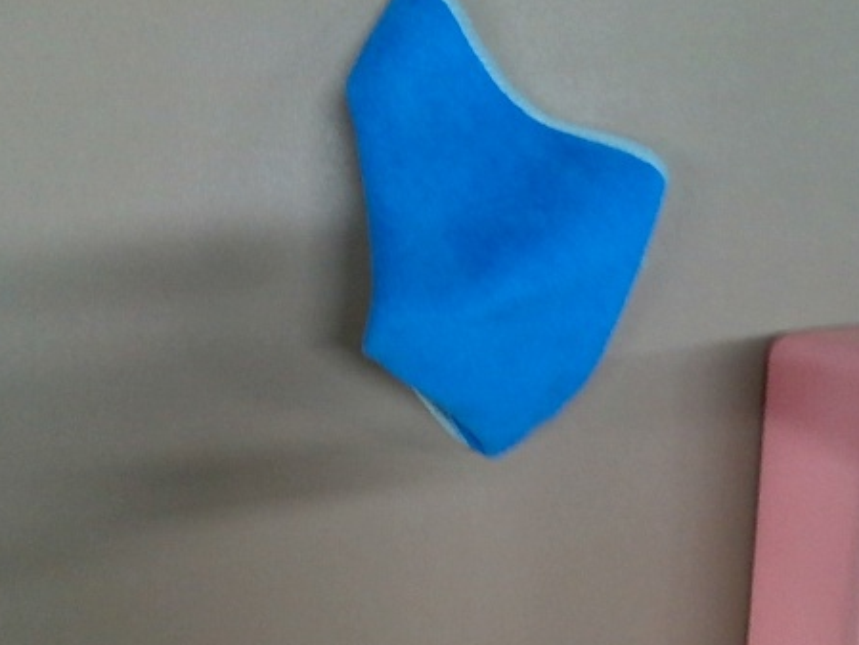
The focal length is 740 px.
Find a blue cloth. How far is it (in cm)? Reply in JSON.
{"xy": [509, 217], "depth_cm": 30.8}
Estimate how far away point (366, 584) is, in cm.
39.6
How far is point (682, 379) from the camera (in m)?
0.383
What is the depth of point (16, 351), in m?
0.347
